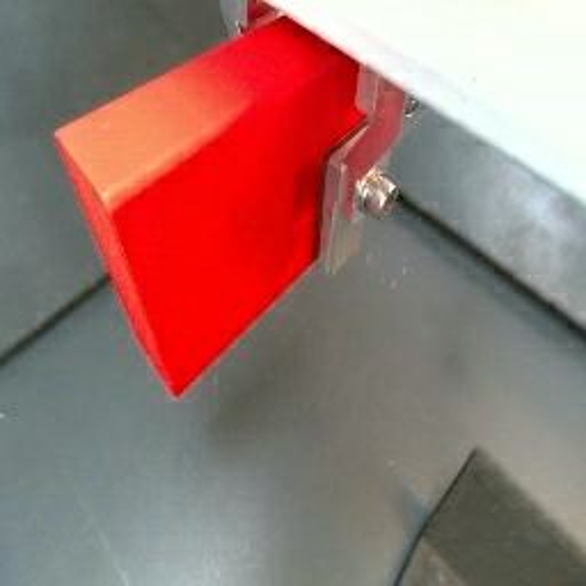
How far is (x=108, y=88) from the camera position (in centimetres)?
22.2

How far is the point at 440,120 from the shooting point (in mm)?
260

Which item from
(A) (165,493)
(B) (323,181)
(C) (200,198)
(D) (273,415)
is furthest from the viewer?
(D) (273,415)

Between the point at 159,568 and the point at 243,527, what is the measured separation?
40mm

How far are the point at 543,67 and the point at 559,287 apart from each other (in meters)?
0.213

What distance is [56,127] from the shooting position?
0.207 m

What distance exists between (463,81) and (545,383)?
0.669ft

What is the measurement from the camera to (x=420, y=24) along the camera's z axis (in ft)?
0.234

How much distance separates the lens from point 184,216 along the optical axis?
0.294ft

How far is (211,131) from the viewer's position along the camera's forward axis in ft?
0.283

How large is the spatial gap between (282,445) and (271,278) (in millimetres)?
89

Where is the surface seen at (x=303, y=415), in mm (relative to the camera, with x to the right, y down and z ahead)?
(9, 50, 198)

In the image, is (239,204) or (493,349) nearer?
(239,204)

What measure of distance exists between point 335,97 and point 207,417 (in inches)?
5.52

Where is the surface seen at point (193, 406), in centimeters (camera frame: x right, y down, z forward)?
(-5.1, 4.6, 19.7)

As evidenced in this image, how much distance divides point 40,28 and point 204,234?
0.611ft

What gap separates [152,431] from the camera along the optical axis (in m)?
0.189

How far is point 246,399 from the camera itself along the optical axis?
0.200 metres

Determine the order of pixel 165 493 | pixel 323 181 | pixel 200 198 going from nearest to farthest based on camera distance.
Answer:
pixel 200 198 → pixel 323 181 → pixel 165 493

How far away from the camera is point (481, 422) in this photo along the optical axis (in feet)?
0.657

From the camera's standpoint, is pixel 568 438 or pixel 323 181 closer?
pixel 323 181

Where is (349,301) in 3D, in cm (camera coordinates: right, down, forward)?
(4.1, 0.3, 23.5)
